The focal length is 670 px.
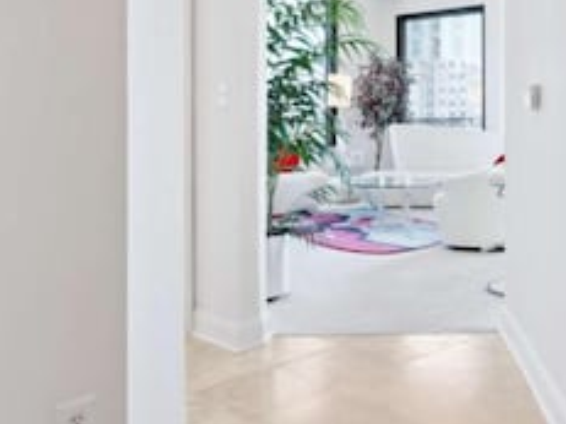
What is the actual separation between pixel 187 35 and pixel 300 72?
76 centimetres

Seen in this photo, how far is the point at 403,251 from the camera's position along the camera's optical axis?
5.18 meters

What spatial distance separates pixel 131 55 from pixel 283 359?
6.27ft

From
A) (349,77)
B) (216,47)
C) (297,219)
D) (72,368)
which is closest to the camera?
(72,368)

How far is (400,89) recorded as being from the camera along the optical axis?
26.4ft

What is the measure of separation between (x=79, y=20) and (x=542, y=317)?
1.92 meters

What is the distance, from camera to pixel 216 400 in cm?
290

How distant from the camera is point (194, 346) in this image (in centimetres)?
355

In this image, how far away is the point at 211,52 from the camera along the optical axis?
10.9 feet

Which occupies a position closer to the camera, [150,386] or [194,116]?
[150,386]

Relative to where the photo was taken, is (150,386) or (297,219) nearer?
(150,386)

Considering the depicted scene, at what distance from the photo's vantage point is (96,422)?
176 cm

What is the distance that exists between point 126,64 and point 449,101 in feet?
22.8

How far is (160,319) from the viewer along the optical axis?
79.4 inches

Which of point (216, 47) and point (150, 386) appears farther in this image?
point (216, 47)

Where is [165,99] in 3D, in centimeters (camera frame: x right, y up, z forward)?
(-30, 32, 195)

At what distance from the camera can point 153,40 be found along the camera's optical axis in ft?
6.02

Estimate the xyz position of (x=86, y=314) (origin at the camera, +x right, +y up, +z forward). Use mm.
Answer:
(-400, -206, 1715)

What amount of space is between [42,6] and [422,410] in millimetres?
1880

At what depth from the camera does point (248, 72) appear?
3239 mm

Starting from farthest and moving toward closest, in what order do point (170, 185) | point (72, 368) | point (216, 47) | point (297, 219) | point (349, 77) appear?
point (349, 77), point (297, 219), point (216, 47), point (170, 185), point (72, 368)

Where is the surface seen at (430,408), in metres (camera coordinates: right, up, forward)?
(0.57, -0.72, 2.62)

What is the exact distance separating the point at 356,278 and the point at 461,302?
891 mm
